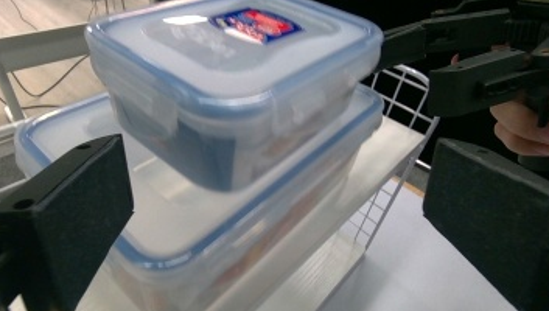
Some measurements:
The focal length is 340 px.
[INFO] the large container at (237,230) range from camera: 13.5 cm
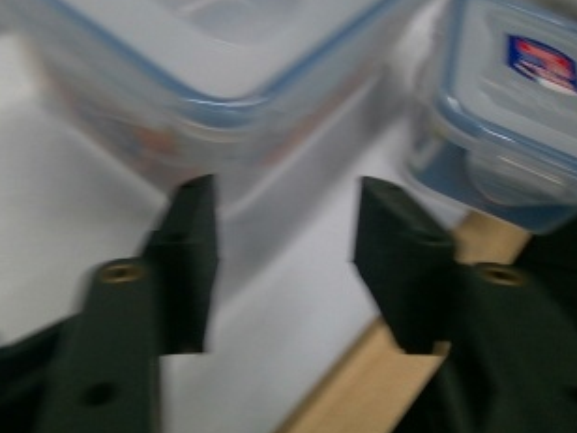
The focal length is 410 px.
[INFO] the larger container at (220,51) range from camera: 12.3 cm
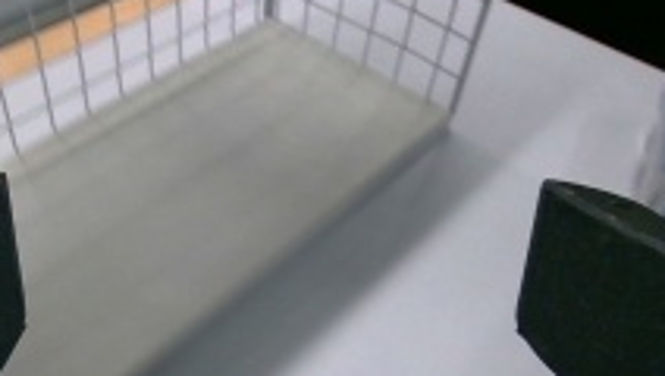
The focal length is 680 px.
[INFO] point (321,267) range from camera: 35.4 cm
